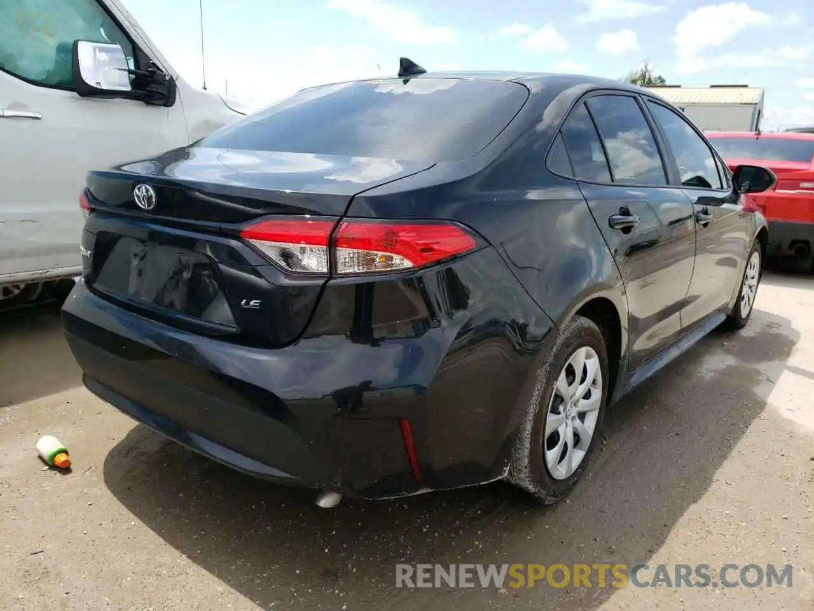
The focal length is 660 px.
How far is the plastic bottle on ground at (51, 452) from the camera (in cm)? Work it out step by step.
Opposite edges: (38, 438), (69, 469)
Real span ≈ 17.5 cm
Span in pixels = sqrt((69 - 38)^2 + (469 - 438)^2) = 44 px
Depth = focal length * real span / span in pixels = 660 * 17.5 / 44 = 262.5 cm
